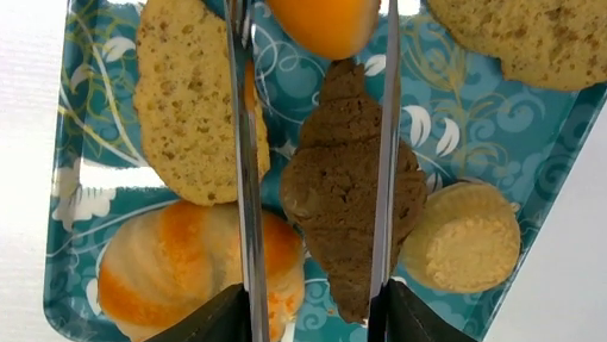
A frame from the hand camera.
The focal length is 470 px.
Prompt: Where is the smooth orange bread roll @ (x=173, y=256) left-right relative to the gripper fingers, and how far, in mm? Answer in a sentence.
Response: The left-right offset of the smooth orange bread roll @ (x=173, y=256) with respect to the end effector is 72 mm left.

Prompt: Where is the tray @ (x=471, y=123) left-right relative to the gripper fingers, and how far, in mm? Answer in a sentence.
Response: The left-right offset of the tray @ (x=471, y=123) with respect to the end effector is 82 mm right.

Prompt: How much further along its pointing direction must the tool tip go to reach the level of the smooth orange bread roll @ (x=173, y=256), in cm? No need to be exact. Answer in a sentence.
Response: Ignoring sideways offset, the smooth orange bread roll @ (x=173, y=256) is ahead of the fingertips along the gripper's axis by 5 cm.

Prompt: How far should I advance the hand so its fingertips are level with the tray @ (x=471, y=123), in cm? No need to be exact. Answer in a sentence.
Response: The tray @ (x=471, y=123) lies ahead of the gripper tips, along the gripper axis, by 13 cm.

